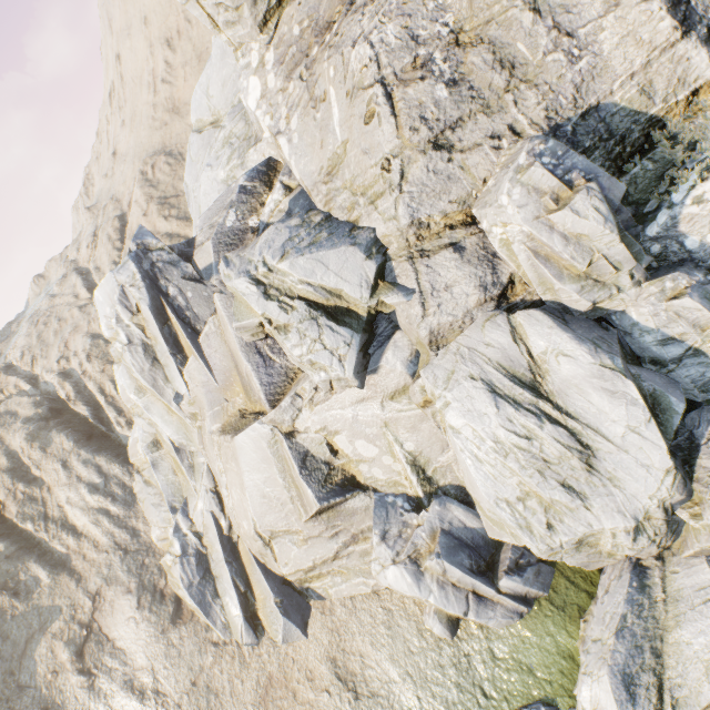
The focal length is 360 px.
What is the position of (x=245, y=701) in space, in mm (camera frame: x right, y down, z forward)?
(-4064, 12894, 13203)

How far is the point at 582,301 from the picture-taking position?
845 cm

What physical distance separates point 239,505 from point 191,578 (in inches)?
188

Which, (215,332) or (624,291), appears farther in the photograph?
(215,332)

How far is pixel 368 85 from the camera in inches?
389

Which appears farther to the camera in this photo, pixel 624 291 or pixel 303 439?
pixel 303 439

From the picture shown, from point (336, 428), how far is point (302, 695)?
943cm

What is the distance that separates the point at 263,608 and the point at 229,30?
840 inches

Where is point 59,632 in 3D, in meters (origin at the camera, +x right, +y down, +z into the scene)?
(-14.34, 13.48, 17.22)

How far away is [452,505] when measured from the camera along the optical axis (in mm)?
10711

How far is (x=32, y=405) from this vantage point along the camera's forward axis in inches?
1017

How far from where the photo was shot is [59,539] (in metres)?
19.5

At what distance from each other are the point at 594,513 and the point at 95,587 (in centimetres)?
2235

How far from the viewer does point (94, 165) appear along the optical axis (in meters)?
49.7

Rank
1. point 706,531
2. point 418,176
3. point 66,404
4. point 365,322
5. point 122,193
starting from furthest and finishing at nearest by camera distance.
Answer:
point 122,193 > point 66,404 > point 365,322 > point 418,176 > point 706,531

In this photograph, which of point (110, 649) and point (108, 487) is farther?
point (108, 487)

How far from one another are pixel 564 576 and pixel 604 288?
7853 mm

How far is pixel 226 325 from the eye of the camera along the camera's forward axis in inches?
538

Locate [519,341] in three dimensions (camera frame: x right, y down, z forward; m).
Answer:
(4.32, -0.36, 9.31)

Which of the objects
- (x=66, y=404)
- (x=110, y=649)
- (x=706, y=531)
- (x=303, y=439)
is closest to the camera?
(x=706, y=531)

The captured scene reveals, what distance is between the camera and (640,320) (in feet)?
27.3

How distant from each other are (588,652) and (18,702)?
24.0m

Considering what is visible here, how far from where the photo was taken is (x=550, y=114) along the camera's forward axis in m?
8.73
